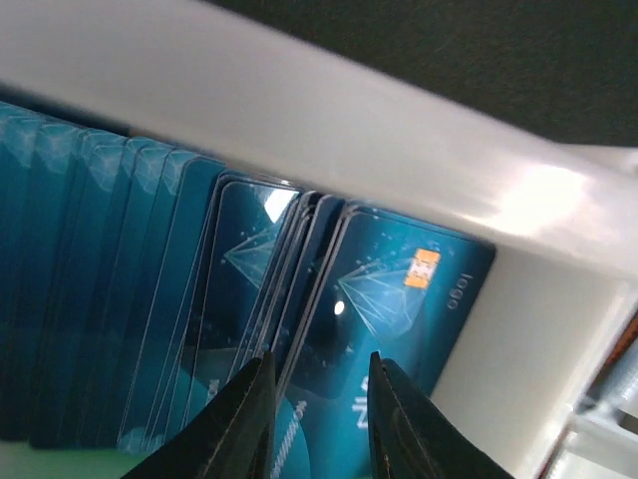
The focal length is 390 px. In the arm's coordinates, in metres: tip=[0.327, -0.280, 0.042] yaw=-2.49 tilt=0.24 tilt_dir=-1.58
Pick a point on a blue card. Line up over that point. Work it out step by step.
Blue card: pixel (397, 289)
Going straight down, the gripper lands at: (317, 357)
Error right in the image ≈ 0.023 m
Error up in the image ≈ 0.017 m
Image right, in the arm's axes = (cos(yaw), sin(yaw)) = (cos(-2.49), sin(-2.49)) = (-0.795, -0.606)
Image up, in the arm's axes = (-sin(yaw), cos(yaw)) = (0.606, -0.795)
Move = error right * image right + error up * image up = 0.023 * (-0.795, -0.606) + 0.017 * (0.606, -0.795) = (-0.008, -0.027) m
New position = tip + move = (0.327, -0.280) + (-0.008, -0.027) = (0.319, -0.307) m
Length of the move = sqrt((-0.008)^2 + (-0.027)^2) = 0.028 m
Lined up already (within 0.02 m)? 0.028 >= 0.02, so no
